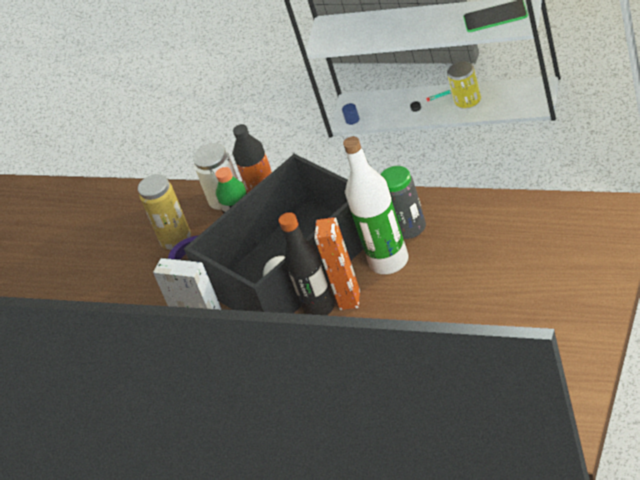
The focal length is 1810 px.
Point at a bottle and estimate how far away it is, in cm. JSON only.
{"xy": [305, 270], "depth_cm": 325.7}
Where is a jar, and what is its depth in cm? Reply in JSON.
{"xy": [404, 200], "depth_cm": 336.0}
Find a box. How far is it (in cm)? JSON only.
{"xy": [337, 263], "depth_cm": 325.8}
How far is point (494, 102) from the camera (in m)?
4.84
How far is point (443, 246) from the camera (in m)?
3.40
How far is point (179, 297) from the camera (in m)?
3.34
